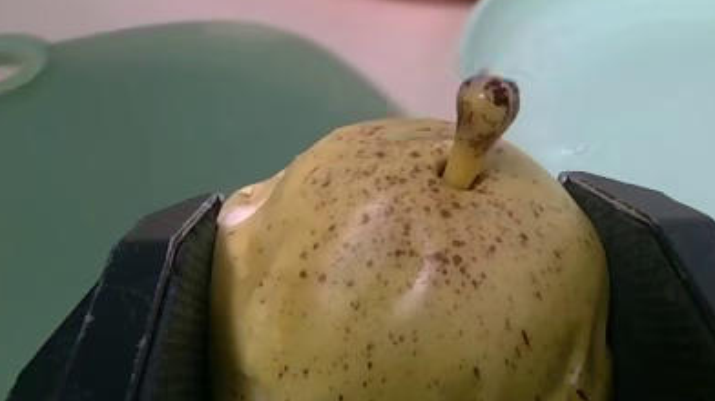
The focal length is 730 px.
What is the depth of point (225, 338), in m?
0.081
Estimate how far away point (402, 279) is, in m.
0.071
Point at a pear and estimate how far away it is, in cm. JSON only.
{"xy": [411, 365], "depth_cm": 6.9}
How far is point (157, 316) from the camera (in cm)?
7.1
